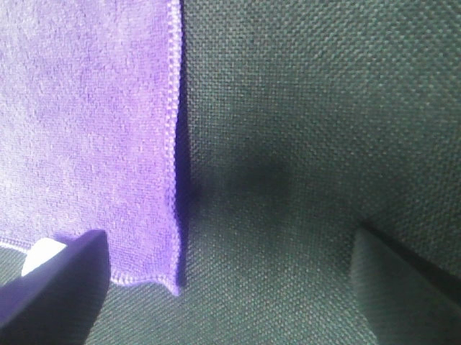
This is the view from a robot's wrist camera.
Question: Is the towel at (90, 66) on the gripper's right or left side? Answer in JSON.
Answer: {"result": "left"}

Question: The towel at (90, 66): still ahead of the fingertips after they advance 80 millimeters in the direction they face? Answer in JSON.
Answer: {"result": false}

